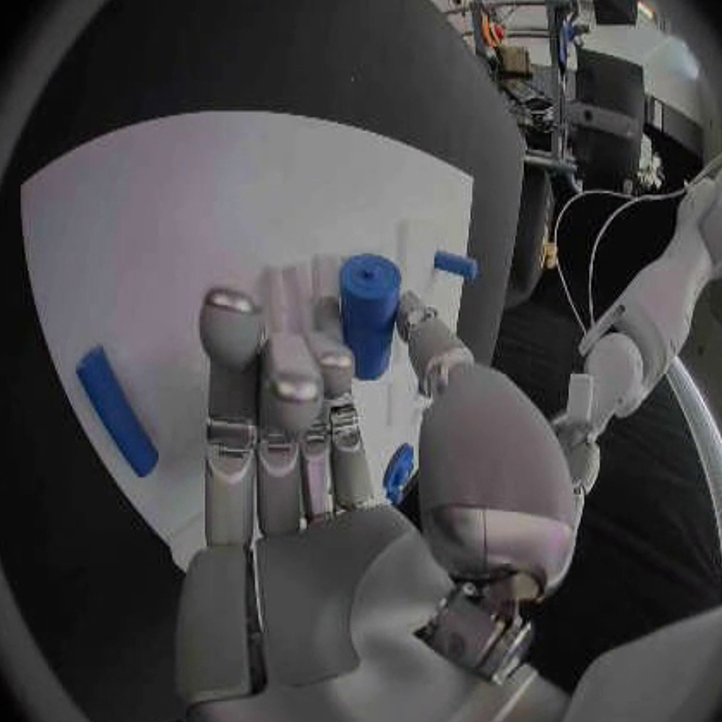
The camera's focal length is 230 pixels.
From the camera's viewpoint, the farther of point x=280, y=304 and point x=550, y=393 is point x=550, y=393.
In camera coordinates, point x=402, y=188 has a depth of 0.156m.
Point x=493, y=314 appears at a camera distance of 0.501m.
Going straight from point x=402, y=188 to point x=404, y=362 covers 0.128m.
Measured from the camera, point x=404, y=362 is 0.227m away.
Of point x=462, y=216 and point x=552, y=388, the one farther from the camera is point x=552, y=388.
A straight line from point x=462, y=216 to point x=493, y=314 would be 0.337m long.
